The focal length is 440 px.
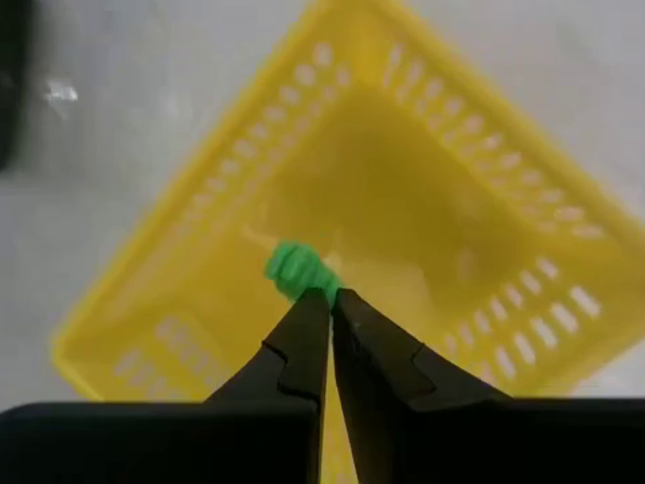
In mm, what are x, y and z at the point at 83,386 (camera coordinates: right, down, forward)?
(-81, 49, 143)

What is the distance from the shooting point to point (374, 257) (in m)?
0.171

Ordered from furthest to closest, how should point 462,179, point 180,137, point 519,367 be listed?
point 180,137 → point 462,179 → point 519,367

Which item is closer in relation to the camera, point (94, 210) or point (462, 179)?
point (462, 179)

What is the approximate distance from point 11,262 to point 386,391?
217mm

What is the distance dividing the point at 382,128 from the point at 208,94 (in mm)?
71

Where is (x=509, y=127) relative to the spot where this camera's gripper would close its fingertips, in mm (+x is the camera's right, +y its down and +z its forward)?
(41, -45, -4)

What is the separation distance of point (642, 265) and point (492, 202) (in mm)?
53

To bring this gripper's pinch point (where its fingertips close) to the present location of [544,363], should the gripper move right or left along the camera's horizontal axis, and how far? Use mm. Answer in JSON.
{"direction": "right", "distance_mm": 60}

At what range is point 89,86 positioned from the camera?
180mm

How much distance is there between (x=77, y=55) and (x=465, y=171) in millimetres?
166

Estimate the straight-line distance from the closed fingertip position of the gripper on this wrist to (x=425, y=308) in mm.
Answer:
72

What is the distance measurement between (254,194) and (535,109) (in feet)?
0.341

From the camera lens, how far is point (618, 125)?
5.89 inches

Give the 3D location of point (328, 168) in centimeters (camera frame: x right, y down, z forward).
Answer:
(0.2, -2.8, 16.7)

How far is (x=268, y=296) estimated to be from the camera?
183 millimetres

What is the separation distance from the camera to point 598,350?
117mm

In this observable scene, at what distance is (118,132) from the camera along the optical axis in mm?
183

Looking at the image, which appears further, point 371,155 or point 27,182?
point 27,182

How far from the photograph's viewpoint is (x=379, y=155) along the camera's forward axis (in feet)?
0.532

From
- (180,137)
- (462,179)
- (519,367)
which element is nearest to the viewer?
(519,367)

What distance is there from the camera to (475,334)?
15.9 centimetres

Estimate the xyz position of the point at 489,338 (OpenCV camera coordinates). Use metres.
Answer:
(0.057, 0.033, 0.153)

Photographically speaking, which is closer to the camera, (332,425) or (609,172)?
(609,172)

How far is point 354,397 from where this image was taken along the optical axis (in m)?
0.085

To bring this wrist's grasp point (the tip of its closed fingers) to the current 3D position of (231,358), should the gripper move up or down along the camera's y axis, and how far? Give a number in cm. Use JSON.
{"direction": "down", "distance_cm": 3.4}

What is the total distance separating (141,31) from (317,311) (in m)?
0.147
